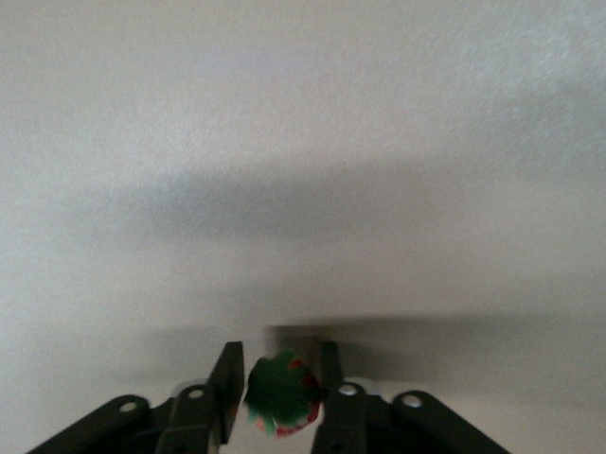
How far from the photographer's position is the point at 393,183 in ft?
0.451

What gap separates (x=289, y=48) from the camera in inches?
5.37

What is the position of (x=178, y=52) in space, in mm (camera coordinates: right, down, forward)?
(-52, -72, 149)

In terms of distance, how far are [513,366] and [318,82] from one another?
0.132m

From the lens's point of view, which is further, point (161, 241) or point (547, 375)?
point (161, 241)

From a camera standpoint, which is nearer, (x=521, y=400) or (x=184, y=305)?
(x=521, y=400)

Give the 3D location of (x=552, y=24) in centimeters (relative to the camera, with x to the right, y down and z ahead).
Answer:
(7.7, -6.4, 11.3)

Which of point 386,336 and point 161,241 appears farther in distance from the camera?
point 161,241

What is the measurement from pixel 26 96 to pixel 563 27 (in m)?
0.224

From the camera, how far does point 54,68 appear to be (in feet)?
0.550

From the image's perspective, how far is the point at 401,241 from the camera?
0.142 m

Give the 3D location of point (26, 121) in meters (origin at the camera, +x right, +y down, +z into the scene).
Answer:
(-0.138, -0.053, 0.180)

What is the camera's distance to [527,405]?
0.466 feet

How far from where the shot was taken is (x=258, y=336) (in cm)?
17.0

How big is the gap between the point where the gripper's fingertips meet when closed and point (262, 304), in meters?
0.027

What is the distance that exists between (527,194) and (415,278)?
0.050 meters

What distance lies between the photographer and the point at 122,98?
0.529 feet

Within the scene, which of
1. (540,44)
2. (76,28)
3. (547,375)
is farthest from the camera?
(76,28)

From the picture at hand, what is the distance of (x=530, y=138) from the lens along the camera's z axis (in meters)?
0.122

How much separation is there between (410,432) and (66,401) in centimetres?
21.7

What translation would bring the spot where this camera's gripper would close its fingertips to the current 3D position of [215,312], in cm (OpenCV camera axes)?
(-3.2, -2.0, 1.0)

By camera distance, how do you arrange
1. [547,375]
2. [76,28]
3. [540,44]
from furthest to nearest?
[76,28], [547,375], [540,44]

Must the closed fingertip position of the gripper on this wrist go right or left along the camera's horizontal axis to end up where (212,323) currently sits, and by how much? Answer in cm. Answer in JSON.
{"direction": "left", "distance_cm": 3.4}

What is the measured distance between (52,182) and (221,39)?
11.6cm

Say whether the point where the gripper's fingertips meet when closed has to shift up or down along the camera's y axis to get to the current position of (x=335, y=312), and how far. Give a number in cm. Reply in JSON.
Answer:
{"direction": "up", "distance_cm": 2.4}

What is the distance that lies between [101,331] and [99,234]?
0.184 feet

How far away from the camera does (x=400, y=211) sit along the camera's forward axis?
13.9 centimetres
